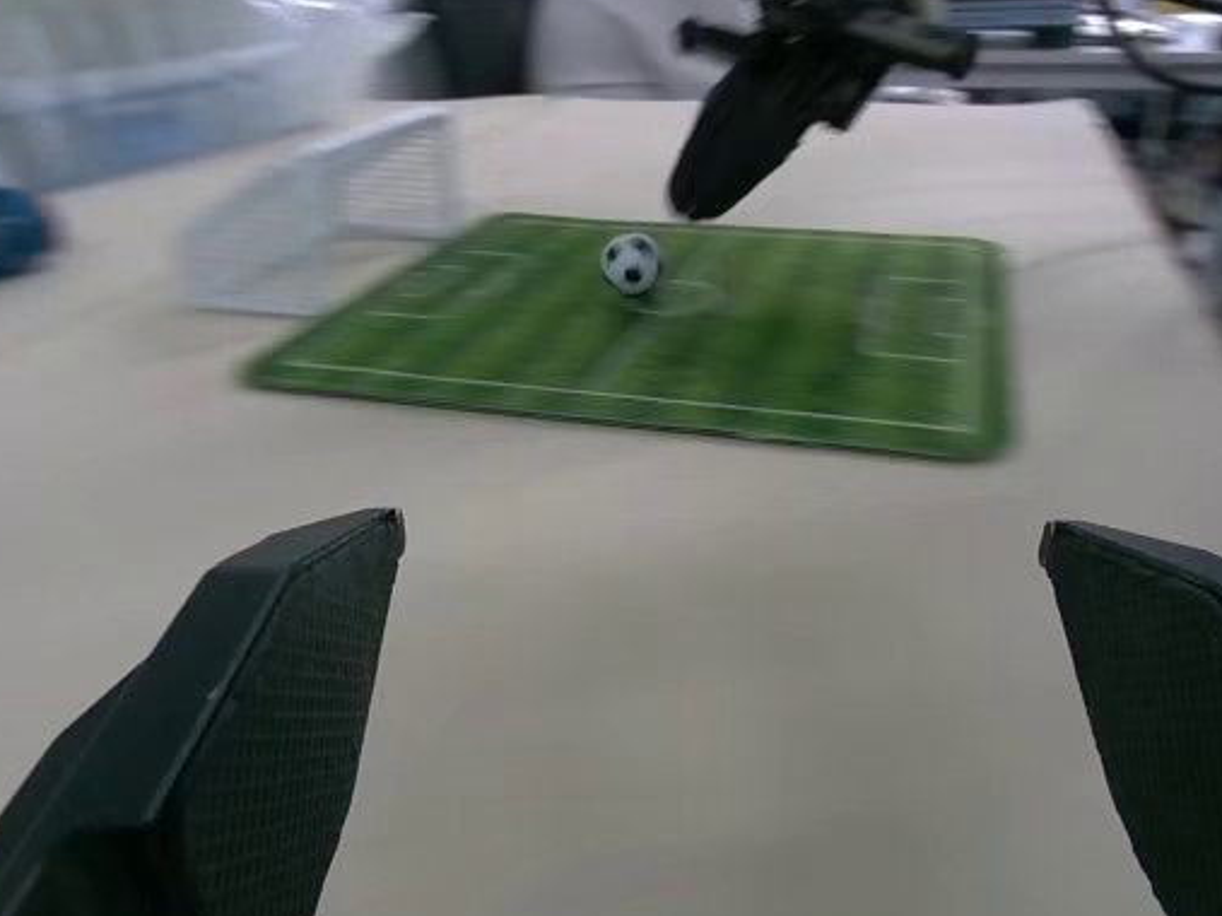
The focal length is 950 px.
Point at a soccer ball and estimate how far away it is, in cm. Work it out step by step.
Location: (635, 259)
Edge pixels: (632, 235), (632, 297)
Span in the image = 297 − 235 = 62 px
Physical span ≈ 2.2 cm
Depth = focal length × physical span / span in the image = 950 × 2.2 / 62 = 33.7 cm
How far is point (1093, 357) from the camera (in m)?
0.292
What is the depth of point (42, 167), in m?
0.559
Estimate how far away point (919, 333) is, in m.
0.307
